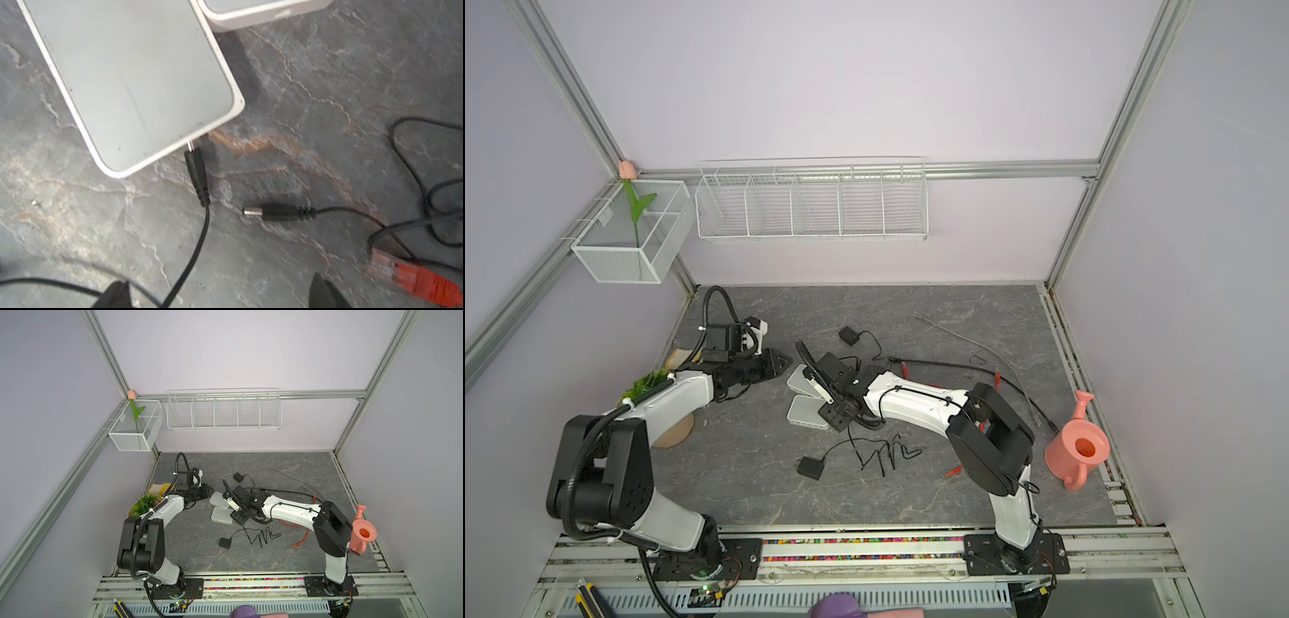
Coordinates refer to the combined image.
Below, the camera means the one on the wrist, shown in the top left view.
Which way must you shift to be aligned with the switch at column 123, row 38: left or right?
left
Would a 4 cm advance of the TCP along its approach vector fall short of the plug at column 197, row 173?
yep
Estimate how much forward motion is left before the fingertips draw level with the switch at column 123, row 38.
8.0 cm
